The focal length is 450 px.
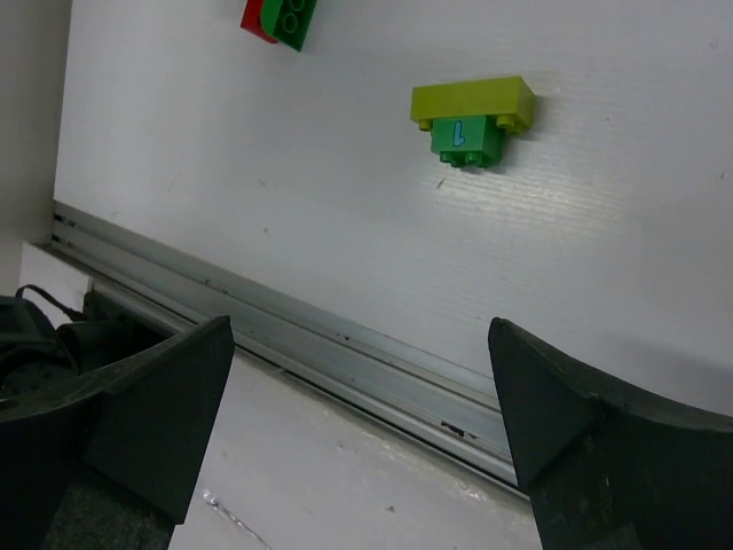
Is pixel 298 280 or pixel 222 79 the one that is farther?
pixel 222 79

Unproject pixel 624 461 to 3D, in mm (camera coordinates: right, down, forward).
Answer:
(38, 29, 68)

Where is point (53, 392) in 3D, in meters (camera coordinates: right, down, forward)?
(-0.063, 0.024, 0.087)

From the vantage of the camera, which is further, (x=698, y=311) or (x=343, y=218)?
(x=343, y=218)

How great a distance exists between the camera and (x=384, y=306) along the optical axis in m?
0.315

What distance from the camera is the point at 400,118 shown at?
11.97 inches

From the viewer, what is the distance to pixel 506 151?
265 mm

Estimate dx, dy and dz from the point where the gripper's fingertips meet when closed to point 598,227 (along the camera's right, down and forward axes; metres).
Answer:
(0.125, -0.043, 0.090)

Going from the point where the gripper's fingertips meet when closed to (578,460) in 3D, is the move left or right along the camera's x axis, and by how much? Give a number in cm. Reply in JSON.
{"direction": "right", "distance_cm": 4.4}

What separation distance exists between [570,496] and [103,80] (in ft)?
2.030

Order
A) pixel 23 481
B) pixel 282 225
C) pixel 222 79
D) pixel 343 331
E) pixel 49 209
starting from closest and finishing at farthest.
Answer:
pixel 23 481 → pixel 343 331 → pixel 282 225 → pixel 222 79 → pixel 49 209

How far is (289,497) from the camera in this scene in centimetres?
36.1

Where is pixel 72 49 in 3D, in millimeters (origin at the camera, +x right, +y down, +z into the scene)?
(-382, -279, 558)

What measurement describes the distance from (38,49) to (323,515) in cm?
66.6

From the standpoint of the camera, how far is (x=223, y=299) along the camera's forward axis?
41.3 cm

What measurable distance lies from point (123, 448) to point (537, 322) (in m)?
0.222

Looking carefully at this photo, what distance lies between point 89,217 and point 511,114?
1.750 feet

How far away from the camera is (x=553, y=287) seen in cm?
25.3

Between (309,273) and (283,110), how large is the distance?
134 mm

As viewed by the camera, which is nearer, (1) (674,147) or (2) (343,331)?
(1) (674,147)

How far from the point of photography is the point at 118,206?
50.5cm

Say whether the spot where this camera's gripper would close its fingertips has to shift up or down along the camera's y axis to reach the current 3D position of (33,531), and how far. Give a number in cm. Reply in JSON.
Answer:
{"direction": "down", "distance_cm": 2.1}

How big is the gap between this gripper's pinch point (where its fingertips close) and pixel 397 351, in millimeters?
170

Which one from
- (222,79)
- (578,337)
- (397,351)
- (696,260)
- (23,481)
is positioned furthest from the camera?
(222,79)

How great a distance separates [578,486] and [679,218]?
0.188 metres

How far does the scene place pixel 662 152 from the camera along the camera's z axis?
0.731 feet

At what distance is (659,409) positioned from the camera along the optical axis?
0.247 feet
